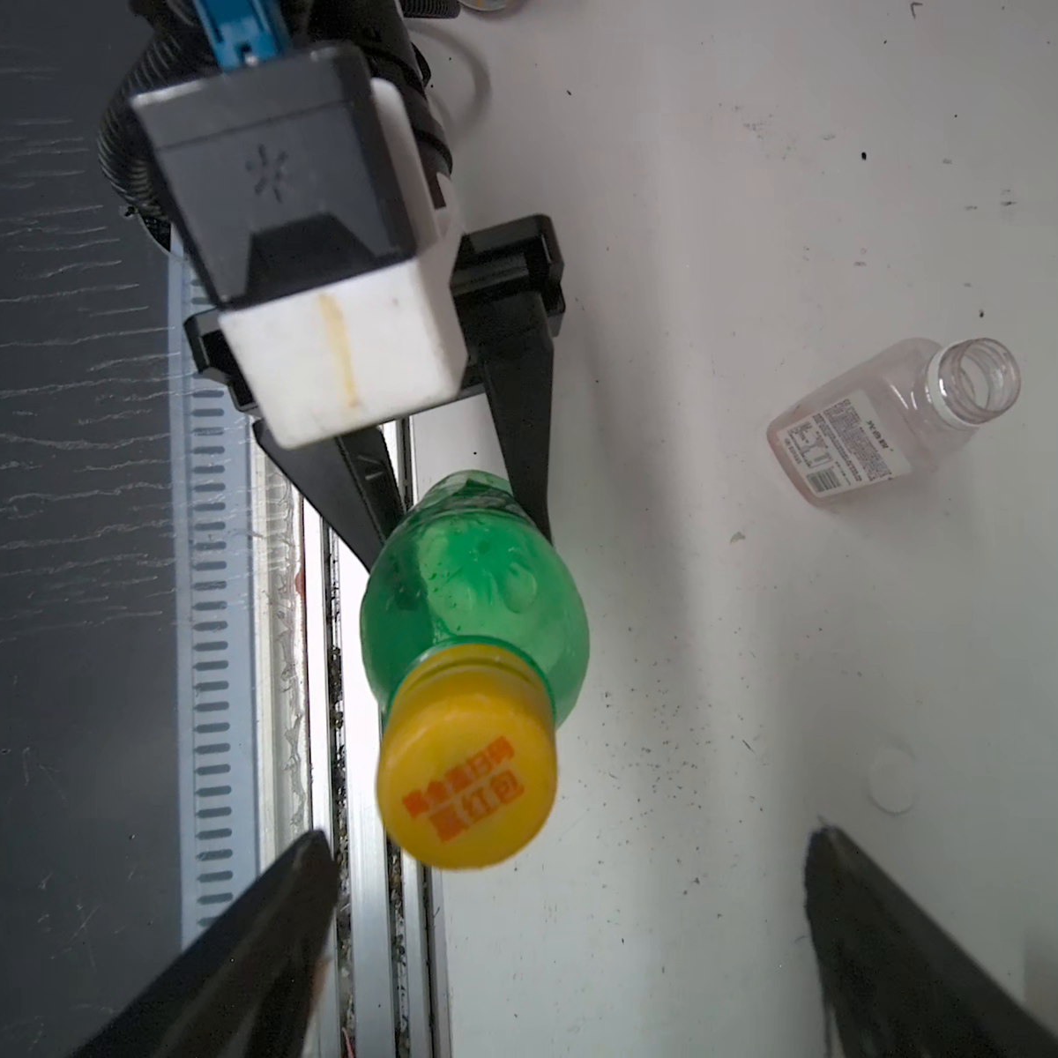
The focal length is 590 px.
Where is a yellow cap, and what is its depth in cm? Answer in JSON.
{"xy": [467, 769], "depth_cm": 9.4}
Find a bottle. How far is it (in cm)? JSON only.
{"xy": [879, 424], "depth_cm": 32.3}
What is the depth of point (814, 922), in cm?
9.4
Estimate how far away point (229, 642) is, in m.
0.351
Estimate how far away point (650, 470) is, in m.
0.409
